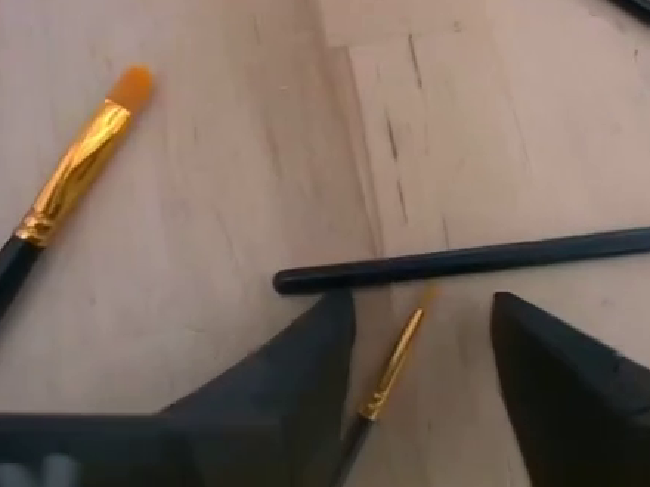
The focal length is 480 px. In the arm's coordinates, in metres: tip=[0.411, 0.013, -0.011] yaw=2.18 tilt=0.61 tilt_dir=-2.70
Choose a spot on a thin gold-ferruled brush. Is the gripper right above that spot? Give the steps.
Thin gold-ferruled brush: at (392, 366)
Going straight down, the gripper lands at: (430, 340)
Error right in the image ≈ -0.010 m
Error up in the image ≈ -0.007 m
Image right, in the arm's axes = (cos(yaw), sin(yaw)) = (cos(2.18), sin(2.18)) = (-0.572, 0.820)
Image up, in the arm's axes = (-sin(yaw), cos(yaw)) = (-0.820, -0.572)
Move = error right * image right + error up * image up = -0.010 * (-0.572, 0.820) + (-0.007) * (-0.820, -0.572) = (0.011, -0.004) m
New position = tip + move = (0.411, 0.013) + (0.011, -0.004) = (0.422, 0.009) m
Distance to move = sqrt(0.011^2 + (-0.004)^2) = 0.012 m
Lined up (within 0.02 m)? 0.012 < 0.02, so yes
